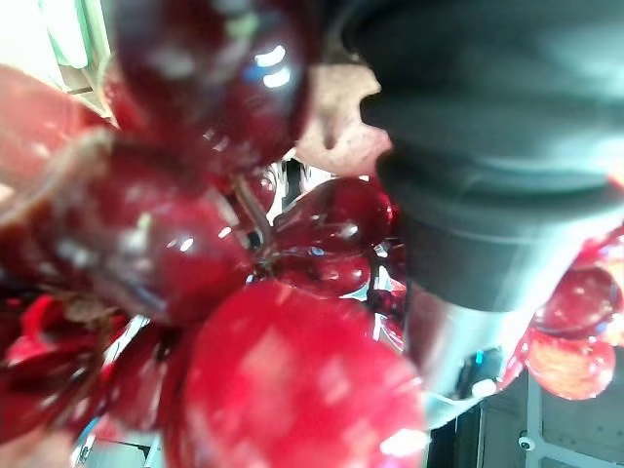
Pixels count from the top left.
What's the distance to pixel <71, 146> from the camera position?
a. 11.0 cm
b. 6.5 cm
=> b
Tell me the distance from the viewpoint to pixel <171, 253>.
a. 6.7 cm
b. 13.3 cm
c. 1.7 cm
d. 3.3 cm
=> a
I'd like to know the distance between pixel <128, 412> and pixel <16, 191>.
a. 9.4 cm
b. 5.7 cm
=> b
How much distance separates the camera from pixel <306, 127>?
a. 8.0 cm
b. 3.8 cm
=> a
Camera distance of pixel <152, 170>?
a. 2.0 cm
b. 3.7 cm
c. 6.6 cm
d. 11.8 cm
=> c
